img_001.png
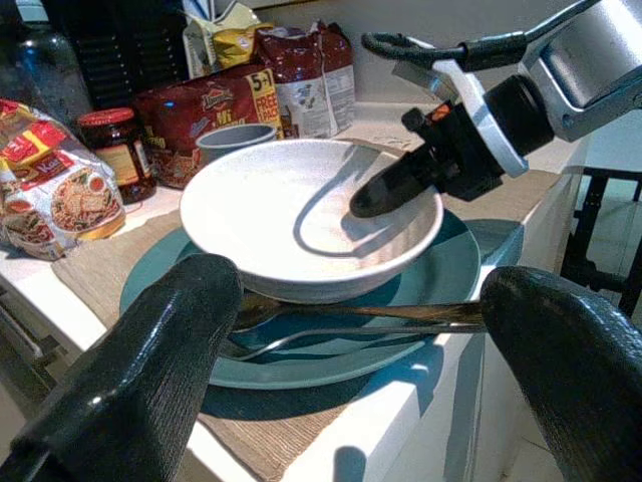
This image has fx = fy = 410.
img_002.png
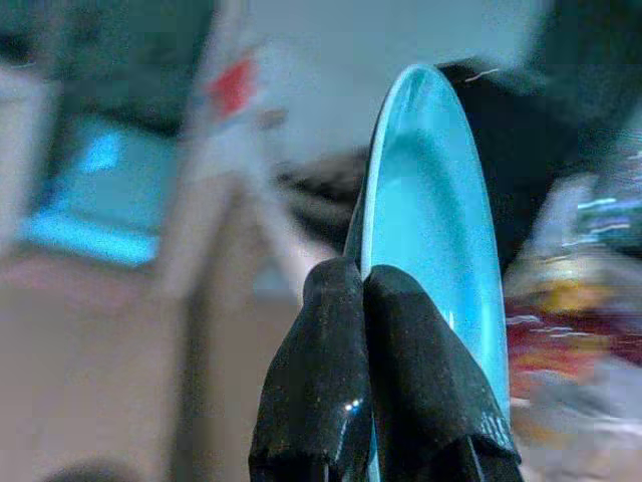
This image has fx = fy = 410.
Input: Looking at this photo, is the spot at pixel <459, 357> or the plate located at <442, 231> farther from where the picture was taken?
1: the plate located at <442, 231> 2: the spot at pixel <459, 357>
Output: 1: the plate located at <442, 231>
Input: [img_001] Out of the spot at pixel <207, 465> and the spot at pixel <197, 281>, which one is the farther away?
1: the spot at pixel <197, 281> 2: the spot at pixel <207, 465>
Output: 2: the spot at pixel <207, 465>
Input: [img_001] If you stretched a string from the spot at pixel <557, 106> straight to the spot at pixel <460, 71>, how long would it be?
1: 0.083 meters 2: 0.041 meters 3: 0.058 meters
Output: 3: 0.058 meters
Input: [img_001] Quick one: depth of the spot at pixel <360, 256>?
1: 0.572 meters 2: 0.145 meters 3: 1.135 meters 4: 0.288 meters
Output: 4: 0.288 meters
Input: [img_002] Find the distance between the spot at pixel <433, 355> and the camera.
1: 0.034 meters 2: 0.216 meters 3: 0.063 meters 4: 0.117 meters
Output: 3: 0.063 meters
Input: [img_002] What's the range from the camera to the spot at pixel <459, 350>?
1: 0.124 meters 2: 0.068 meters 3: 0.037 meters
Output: 2: 0.068 meters
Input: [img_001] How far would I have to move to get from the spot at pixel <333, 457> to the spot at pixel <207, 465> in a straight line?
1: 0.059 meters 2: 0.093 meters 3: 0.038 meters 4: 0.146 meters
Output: 1: 0.059 meters
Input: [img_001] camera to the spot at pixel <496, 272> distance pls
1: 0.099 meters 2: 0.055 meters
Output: 1: 0.099 meters
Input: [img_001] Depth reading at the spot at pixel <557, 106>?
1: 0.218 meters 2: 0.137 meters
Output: 1: 0.218 meters
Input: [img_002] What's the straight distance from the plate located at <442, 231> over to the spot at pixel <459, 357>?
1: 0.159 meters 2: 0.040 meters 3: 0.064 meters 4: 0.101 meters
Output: 1: 0.159 meters
